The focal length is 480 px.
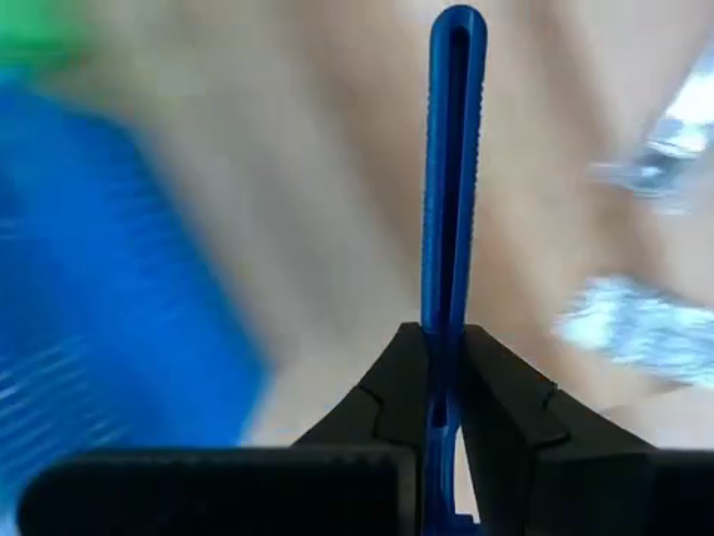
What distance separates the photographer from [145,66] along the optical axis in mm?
198

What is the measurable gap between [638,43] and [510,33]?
40 mm

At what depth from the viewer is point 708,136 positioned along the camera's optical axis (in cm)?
14.6

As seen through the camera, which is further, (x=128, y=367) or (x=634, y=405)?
(x=128, y=367)

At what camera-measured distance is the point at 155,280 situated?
0.725 ft

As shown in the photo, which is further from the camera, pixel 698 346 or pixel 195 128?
pixel 195 128

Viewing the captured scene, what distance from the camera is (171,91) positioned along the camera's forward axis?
19.7cm

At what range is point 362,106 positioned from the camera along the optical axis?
6.96 inches

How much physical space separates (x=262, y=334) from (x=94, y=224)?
8.8 centimetres

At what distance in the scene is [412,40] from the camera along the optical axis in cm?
16.6

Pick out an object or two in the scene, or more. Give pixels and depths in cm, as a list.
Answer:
- thin blue stick (451, 177): 7.9 cm

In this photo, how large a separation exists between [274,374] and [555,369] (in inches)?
4.71

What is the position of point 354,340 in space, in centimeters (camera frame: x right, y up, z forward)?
(-0.1, -3.0, 20.4)

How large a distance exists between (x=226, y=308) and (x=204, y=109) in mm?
80

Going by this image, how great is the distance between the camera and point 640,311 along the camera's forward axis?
165mm

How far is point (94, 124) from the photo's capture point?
20.9 centimetres

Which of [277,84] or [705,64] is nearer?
[705,64]

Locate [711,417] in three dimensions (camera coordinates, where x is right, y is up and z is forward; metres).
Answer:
(0.134, -0.057, 0.169)
